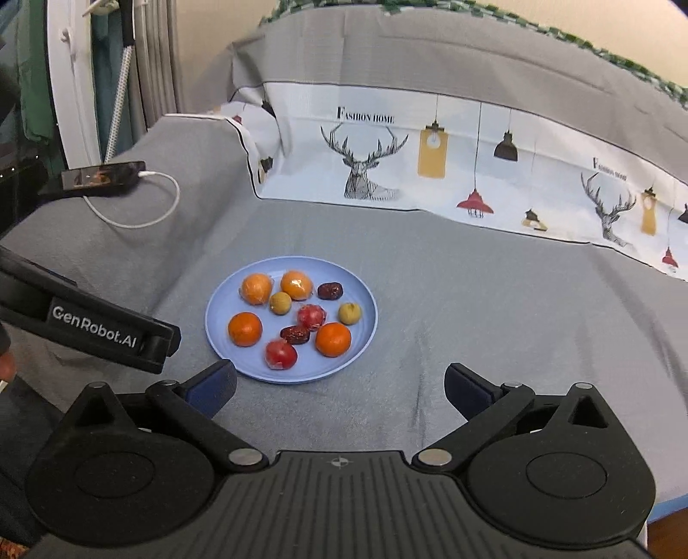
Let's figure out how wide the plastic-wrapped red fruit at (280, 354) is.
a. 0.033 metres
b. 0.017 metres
a. 0.033 metres
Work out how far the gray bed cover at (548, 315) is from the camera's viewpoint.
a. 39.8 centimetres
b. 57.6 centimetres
a. 39.8 centimetres
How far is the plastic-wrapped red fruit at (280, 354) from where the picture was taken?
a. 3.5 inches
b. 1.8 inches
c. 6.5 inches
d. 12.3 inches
d. 12.3 inches
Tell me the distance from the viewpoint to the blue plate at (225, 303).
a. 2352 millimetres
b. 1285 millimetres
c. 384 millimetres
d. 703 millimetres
c. 384 millimetres
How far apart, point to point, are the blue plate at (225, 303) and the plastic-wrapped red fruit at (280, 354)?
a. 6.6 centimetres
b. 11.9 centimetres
b. 11.9 centimetres
